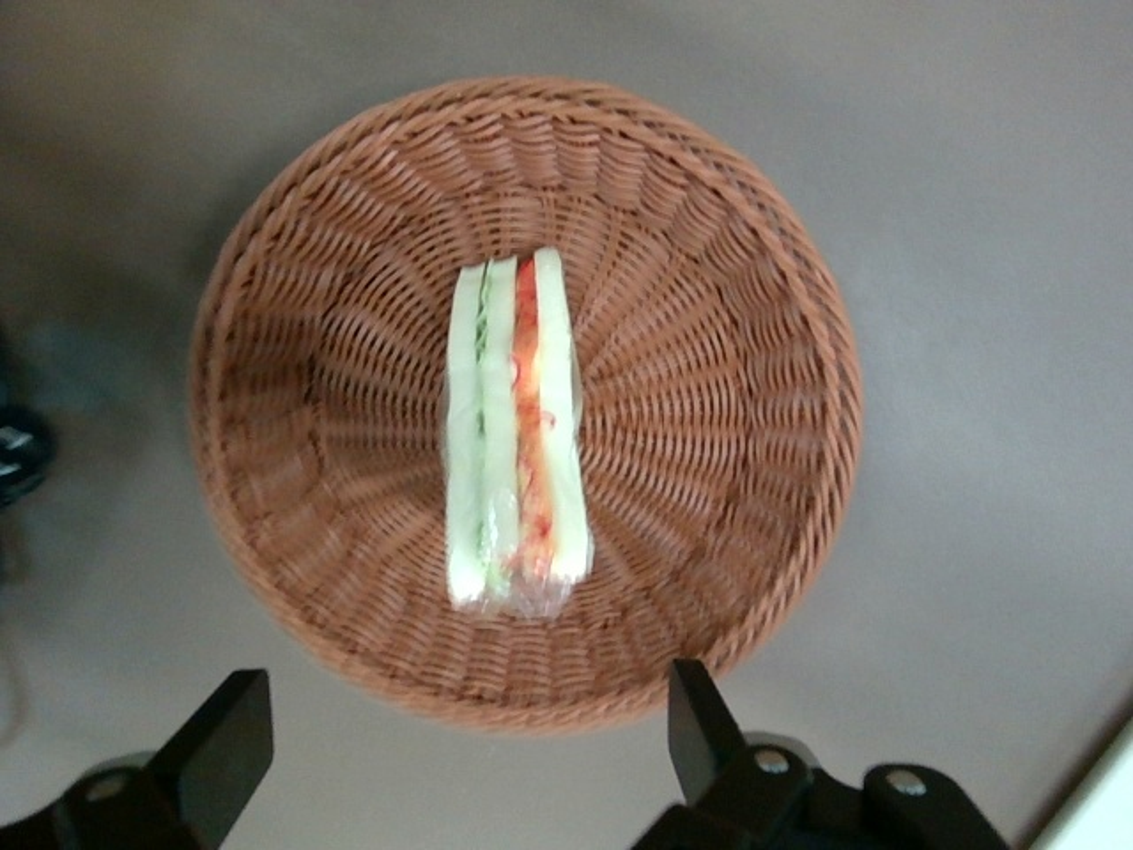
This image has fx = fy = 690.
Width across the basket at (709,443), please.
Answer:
28.8 centimeters.
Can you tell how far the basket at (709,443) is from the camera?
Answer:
34.0 centimeters.
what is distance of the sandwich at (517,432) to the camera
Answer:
25.5 centimeters.
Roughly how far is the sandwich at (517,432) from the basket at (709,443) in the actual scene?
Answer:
12.2 centimeters.
